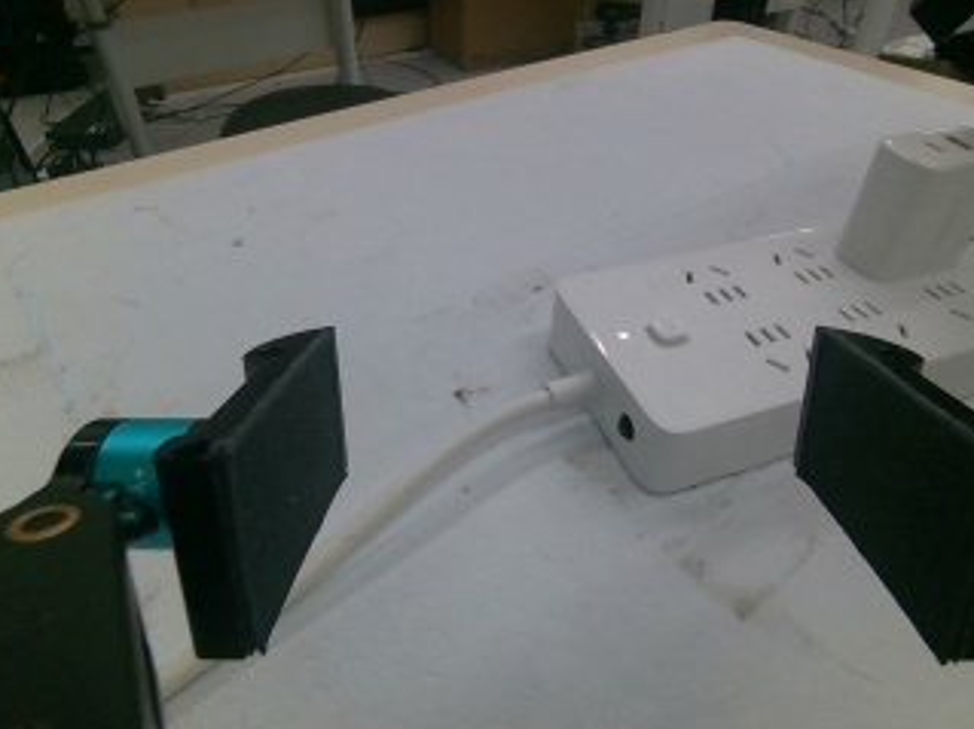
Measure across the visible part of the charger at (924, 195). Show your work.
Actual size ≈ 6.1 cm
Opposite edges: (882, 281), (959, 128)
Size in the image = √((959 − 882)² + (281 − 128)²) = 171 px
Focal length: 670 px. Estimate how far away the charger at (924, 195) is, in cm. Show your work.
Distance from the camera = focal length × actual size / size in the image = 670 × 6.1 / 171 = 23.9 cm
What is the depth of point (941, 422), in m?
0.08
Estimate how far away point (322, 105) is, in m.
1.03
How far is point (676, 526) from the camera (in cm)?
20.5
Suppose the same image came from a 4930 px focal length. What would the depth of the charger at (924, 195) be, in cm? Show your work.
Distance from the camera = focal length × actual size / size in the image = 4930 × 6.1 / 171 = 175.9 cm
